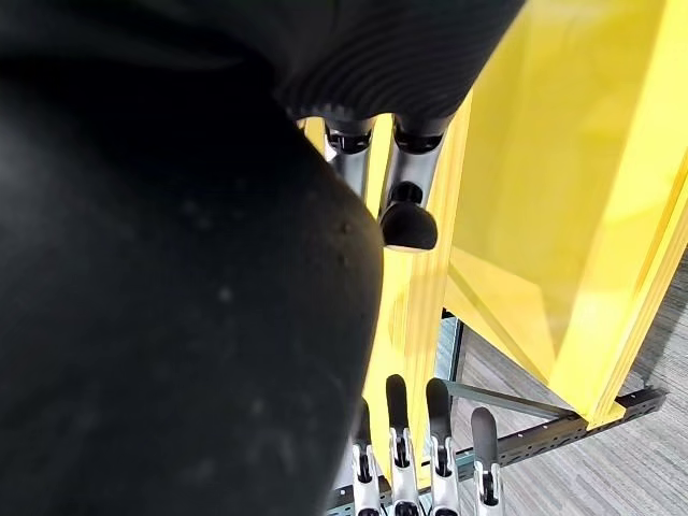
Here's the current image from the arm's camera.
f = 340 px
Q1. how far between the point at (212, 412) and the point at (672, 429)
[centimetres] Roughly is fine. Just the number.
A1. 87

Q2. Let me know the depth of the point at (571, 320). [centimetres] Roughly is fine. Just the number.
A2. 54

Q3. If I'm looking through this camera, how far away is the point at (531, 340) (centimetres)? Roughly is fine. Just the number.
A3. 62

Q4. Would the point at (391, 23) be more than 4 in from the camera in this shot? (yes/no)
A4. no

